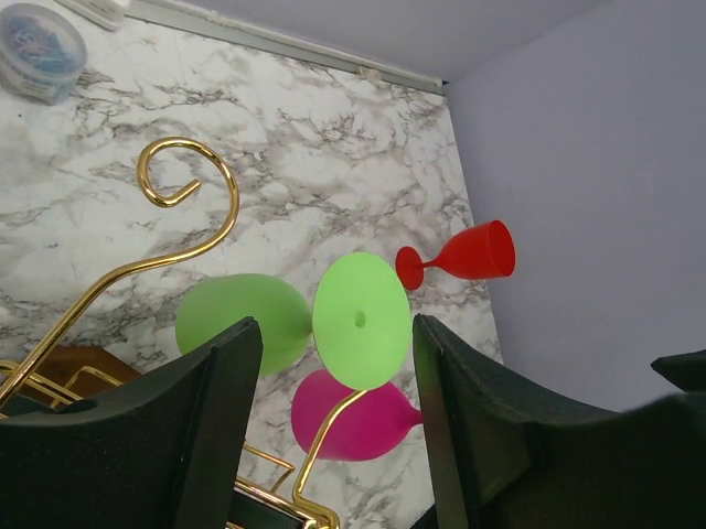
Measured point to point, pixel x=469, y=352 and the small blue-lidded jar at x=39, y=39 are 16.6 inches apart.
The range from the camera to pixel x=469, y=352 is 4.2 inches.
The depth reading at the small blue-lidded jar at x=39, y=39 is 13.5 inches.
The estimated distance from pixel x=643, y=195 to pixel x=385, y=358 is 27.7 inches.
